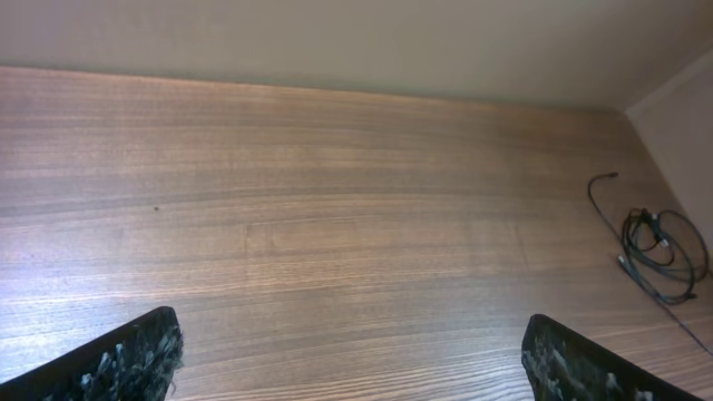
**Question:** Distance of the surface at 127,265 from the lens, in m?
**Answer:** Around 0.473 meters.

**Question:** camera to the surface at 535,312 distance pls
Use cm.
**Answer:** Around 59.9 centimeters.

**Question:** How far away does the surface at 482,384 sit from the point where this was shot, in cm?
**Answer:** Around 52.3 centimeters.

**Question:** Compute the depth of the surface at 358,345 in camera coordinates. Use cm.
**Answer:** Around 50.2 centimeters.

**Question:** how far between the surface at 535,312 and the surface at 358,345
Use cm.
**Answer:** Around 31.2 centimeters.

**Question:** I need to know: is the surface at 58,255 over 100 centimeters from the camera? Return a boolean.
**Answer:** False

